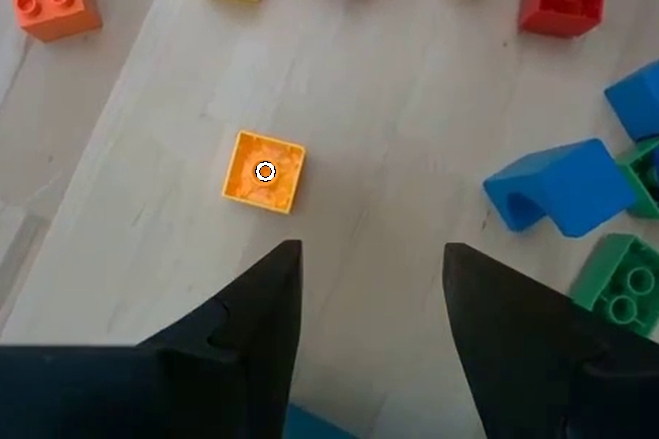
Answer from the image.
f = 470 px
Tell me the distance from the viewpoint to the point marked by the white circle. Around 9 inches
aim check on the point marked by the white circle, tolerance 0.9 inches No
